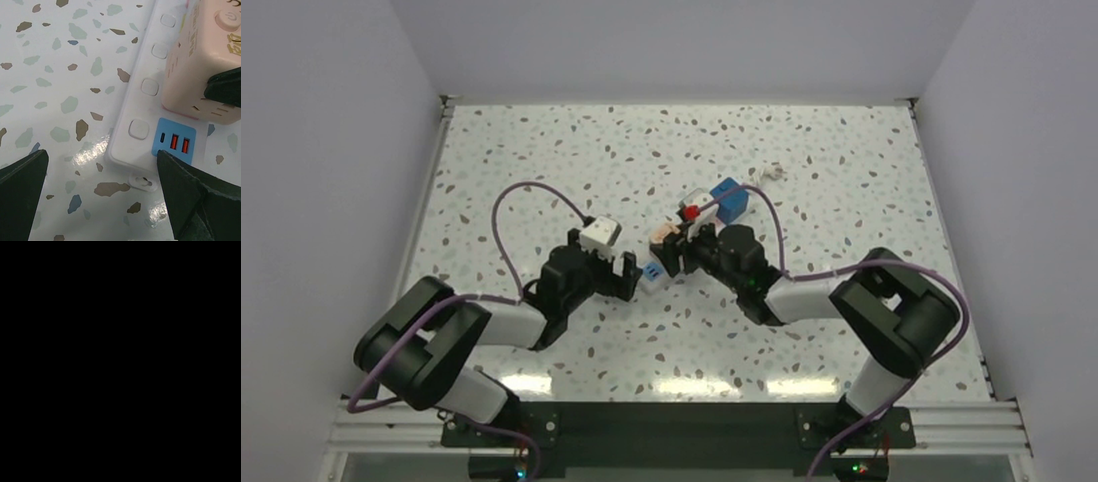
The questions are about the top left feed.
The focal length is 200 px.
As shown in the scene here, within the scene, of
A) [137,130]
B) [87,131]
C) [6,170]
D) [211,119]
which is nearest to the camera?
[6,170]

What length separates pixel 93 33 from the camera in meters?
0.220

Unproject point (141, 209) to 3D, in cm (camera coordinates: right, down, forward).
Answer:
(1.8, 7.7, 16.9)

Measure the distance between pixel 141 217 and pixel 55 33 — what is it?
0.205 m

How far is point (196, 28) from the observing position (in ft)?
0.347

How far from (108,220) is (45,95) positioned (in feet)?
0.419

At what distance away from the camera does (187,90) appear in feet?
0.376

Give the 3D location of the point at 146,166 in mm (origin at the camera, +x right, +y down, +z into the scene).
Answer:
(20, 36, 151)

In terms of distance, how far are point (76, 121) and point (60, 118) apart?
15 millimetres

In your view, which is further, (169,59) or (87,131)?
(87,131)

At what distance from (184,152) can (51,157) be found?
0.373 ft

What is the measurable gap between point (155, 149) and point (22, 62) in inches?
6.18

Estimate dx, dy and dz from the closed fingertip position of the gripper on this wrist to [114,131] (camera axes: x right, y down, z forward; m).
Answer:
(0.009, -0.016, 0.014)

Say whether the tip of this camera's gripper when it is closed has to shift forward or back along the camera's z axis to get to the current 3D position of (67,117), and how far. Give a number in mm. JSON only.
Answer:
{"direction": "forward", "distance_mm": 37}

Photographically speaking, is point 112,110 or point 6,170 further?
point 112,110

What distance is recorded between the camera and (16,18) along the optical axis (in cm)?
21.1

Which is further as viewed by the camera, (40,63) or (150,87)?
(40,63)

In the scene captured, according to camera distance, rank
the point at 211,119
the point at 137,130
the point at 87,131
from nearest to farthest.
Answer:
the point at 211,119 → the point at 137,130 → the point at 87,131

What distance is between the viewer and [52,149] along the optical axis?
0.566ft

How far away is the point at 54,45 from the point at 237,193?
0.208 metres

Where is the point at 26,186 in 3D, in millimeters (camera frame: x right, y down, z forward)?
(-53, 37, 108)

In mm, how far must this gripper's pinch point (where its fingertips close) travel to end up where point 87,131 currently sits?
43

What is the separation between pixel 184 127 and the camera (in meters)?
0.167

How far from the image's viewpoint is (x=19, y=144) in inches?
6.67

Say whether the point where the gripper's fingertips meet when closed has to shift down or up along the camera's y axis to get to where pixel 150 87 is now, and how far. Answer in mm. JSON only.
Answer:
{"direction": "up", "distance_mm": 55}

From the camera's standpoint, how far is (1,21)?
0.678 feet

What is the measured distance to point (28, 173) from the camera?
11.1 centimetres
